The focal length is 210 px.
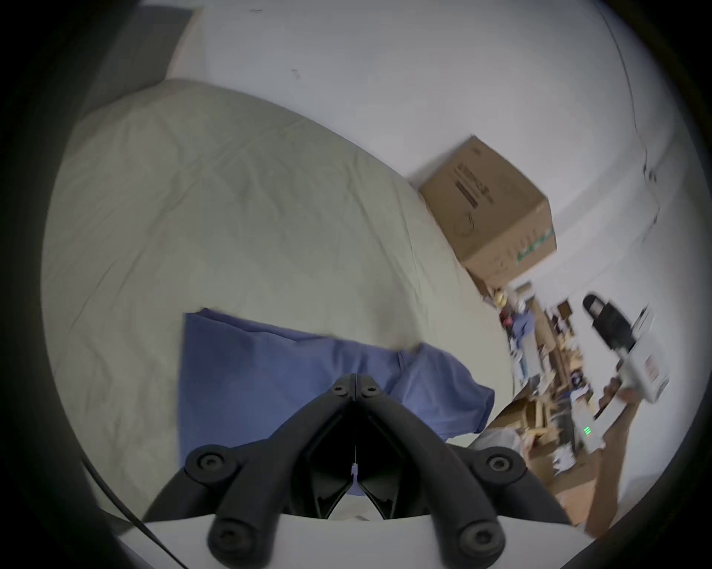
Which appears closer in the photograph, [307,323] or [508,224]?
[307,323]

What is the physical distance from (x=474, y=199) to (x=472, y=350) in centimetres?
72.8

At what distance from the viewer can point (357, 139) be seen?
2.915 feet

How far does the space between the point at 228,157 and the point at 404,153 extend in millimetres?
970

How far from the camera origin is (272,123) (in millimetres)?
498

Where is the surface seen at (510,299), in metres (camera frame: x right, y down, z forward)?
(1.000, 0.093, 1.134)

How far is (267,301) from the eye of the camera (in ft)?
0.751

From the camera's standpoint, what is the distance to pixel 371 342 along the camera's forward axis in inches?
11.67

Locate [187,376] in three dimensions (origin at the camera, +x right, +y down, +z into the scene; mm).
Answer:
(-148, 80, 133)

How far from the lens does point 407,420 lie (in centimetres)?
6.6

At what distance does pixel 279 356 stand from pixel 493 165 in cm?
116.2

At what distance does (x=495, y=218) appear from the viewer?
0.754m

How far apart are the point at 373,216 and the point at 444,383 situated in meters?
0.420

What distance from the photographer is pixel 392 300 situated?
383 mm

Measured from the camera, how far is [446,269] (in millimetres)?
675

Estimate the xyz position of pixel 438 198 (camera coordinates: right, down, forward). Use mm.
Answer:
(451, -481, 1044)

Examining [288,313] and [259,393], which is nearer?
[259,393]

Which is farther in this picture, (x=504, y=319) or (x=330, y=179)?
(x=504, y=319)

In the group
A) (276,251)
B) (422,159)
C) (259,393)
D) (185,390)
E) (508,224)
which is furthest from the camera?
(422,159)

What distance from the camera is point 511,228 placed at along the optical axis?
27.22 inches

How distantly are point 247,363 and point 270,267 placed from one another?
0.413ft

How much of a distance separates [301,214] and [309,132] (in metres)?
0.509

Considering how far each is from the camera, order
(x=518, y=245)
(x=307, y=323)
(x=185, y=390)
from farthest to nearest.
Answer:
(x=518, y=245)
(x=307, y=323)
(x=185, y=390)
